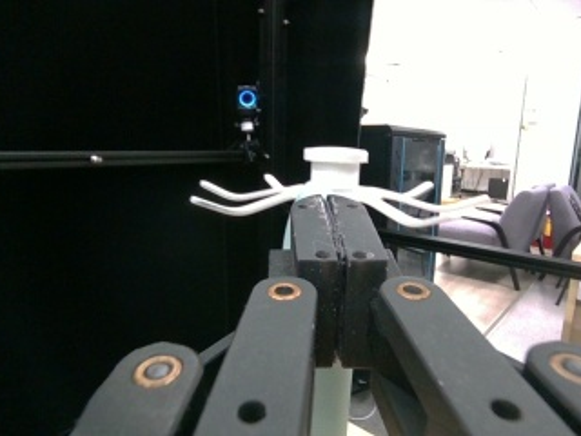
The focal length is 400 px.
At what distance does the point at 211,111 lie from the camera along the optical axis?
130.1 centimetres

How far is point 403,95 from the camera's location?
4.430 metres

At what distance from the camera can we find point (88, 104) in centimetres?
102.4

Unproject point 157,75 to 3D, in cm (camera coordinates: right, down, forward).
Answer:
(-38.6, -41.3, 114.9)

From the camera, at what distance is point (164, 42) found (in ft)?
3.775

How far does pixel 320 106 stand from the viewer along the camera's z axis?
4.385 ft

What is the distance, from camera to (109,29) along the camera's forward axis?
103.9 cm

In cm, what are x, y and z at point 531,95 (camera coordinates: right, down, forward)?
(228.4, -116.4, 365.3)

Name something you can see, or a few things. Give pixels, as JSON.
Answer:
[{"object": "white rack", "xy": [334, 164]}]

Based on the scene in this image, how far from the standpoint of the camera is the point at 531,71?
146.26 inches

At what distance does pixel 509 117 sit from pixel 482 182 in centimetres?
76.9

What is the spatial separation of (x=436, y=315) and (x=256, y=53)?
1402 millimetres

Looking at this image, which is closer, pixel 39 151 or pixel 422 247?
pixel 39 151

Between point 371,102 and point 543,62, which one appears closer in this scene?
point 543,62

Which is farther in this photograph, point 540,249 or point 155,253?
point 540,249

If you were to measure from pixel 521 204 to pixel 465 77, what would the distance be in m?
1.895

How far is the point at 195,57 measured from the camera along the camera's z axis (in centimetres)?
122.9

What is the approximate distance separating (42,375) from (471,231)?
2.683 metres
